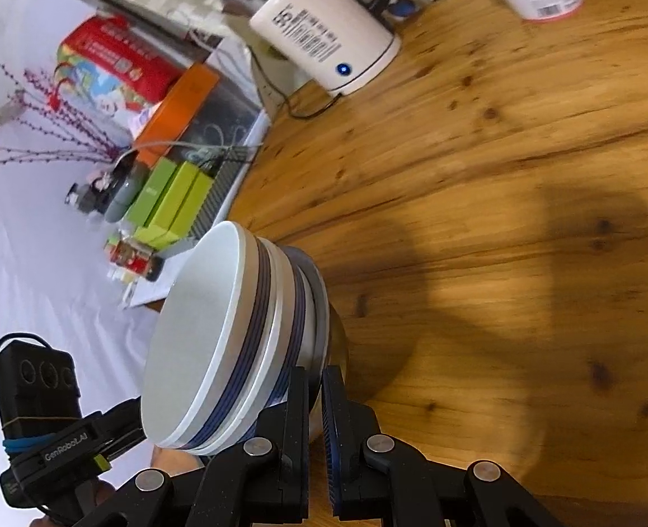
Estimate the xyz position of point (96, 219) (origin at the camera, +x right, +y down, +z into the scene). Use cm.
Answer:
(-66.5, -14.0, 84.8)

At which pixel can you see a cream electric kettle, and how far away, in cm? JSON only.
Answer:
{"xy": [328, 36], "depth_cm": 37.7}

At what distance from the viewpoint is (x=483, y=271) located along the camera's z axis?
0.189 metres

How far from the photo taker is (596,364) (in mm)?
117

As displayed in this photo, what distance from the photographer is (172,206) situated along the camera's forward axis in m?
0.619

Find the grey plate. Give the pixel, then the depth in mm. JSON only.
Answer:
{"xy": [324, 309], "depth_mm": 134}

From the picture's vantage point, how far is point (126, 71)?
588 millimetres

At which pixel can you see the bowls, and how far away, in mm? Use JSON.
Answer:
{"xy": [204, 343], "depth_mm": 167}

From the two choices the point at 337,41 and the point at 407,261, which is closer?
the point at 407,261

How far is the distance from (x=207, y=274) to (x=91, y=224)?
1.168 m

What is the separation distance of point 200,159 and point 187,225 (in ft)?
0.539

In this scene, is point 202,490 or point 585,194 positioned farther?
point 585,194

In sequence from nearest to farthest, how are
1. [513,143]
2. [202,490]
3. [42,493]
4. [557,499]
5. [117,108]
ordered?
[202,490] → [557,499] → [42,493] → [513,143] → [117,108]

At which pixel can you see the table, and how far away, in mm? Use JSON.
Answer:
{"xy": [529, 186], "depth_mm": 187}

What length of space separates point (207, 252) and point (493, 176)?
0.189 m

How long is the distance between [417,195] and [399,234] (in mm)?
35

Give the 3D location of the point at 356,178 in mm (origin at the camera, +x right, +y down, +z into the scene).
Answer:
(32, -84, 334)

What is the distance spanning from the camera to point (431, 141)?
27.5 cm

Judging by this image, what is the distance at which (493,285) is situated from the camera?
0.588 ft

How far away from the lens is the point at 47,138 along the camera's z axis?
80.2 cm

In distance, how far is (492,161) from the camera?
217mm
